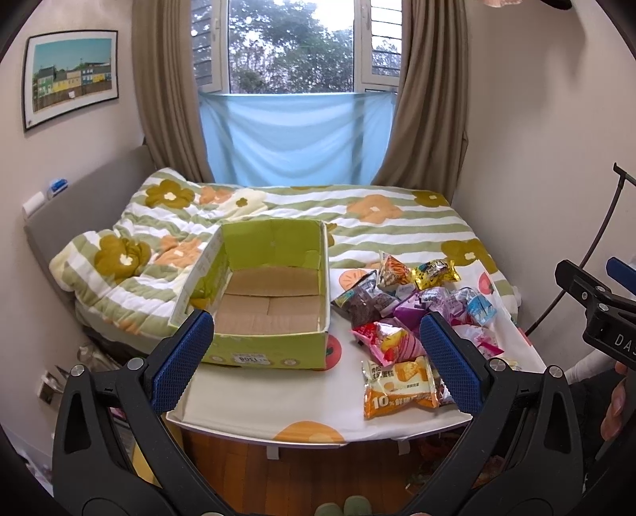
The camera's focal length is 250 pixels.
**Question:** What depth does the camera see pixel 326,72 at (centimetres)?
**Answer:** 141.6 centimetres.

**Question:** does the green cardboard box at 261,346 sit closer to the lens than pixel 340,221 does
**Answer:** Yes.

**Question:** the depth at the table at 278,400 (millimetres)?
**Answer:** 371 millimetres.

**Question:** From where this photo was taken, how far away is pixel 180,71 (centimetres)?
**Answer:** 114.8 centimetres.

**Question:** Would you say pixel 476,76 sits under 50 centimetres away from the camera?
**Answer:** No.

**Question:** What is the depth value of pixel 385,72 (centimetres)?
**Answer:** 137.7 centimetres.

